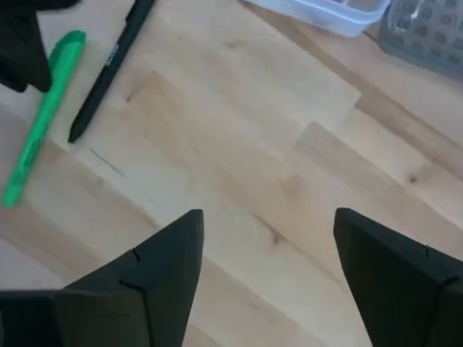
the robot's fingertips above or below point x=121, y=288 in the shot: above
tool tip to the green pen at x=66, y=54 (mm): 224
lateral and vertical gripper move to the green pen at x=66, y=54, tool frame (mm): left 149, up 58
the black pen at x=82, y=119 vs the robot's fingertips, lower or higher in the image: higher
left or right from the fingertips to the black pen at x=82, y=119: left
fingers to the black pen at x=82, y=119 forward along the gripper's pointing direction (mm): 134
